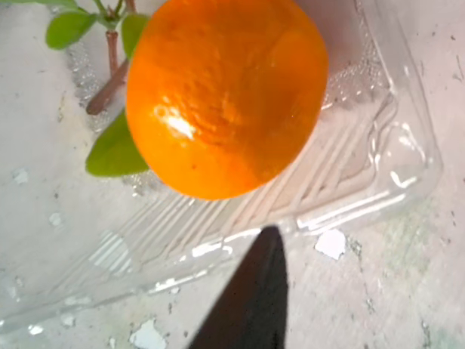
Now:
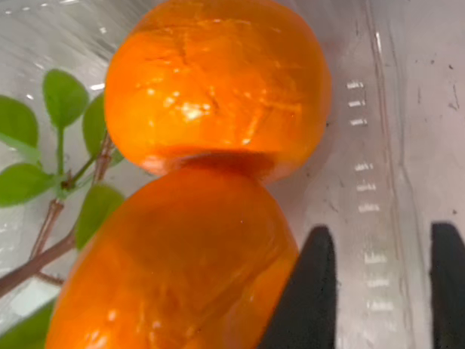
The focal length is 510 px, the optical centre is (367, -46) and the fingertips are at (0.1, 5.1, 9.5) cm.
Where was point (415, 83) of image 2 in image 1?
[417, 56]
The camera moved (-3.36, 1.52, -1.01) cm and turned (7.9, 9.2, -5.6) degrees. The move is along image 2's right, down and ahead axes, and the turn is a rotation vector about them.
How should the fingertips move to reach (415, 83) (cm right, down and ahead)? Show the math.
Same point in image 1: (417, 56)
Lens distortion: small
Corrected for the turn = (417, 56) rotated by (-7.9, -9.2, 5.6) degrees = (321, 132)
Shift in x = 321 − 415 = -94 px
Pixels from centre = 321 − 367 = -46 px
Depth = (focal length × move right − pixels from centre × move ahead) ÷ shift = (510 × (-3.36) − (-46) × (-1.01)) ÷ (-94) = (-1713.6 − 46.46) ÷ (-94) = -1760.06 ÷ (-94) = 18.7 cm
Right of the camera ≈ 1.7 cm
Down from the camera ≈ 4.4 cm
Offset = (right, down, depth) − fingertips = (1.7, 4.4, 18.7) − (0.1, 5.1, 9.5) = (1.6, -0.7, 9.2) cm
Between the fingers? no
